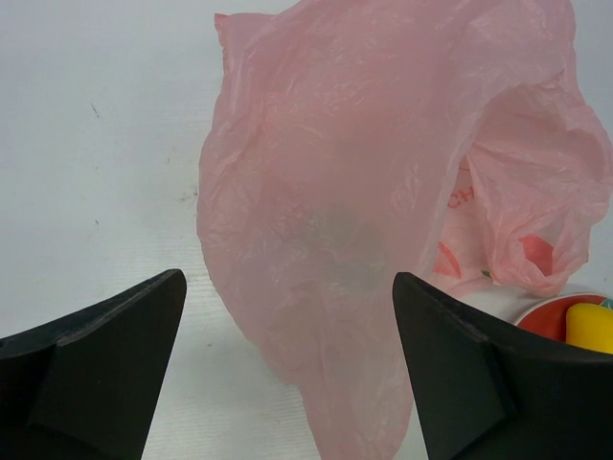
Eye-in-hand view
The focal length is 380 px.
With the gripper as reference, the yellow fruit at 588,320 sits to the right.
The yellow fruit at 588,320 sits 0.320 metres from the camera.
